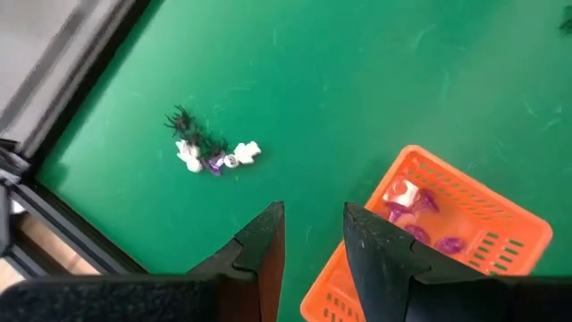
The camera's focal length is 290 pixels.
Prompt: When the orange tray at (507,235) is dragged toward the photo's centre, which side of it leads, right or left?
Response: left

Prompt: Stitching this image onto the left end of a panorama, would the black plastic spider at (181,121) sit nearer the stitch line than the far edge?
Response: no

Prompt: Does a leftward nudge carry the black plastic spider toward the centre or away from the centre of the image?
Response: away from the centre

